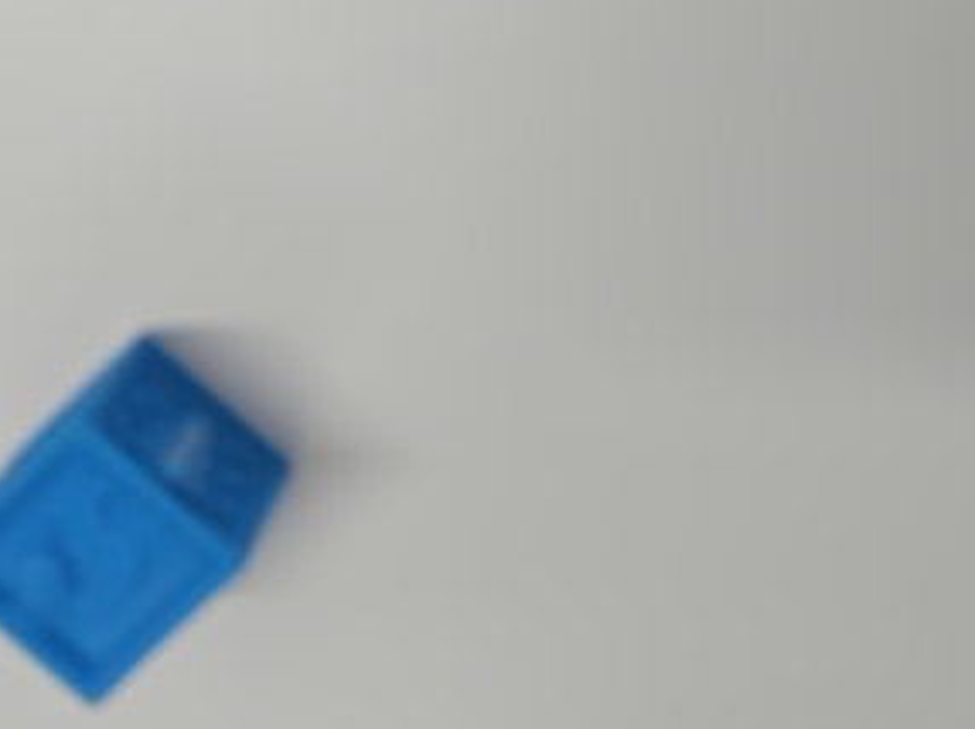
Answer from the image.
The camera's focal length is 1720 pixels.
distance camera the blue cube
I'd estimate 40cm.
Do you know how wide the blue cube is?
Looks like 8cm.
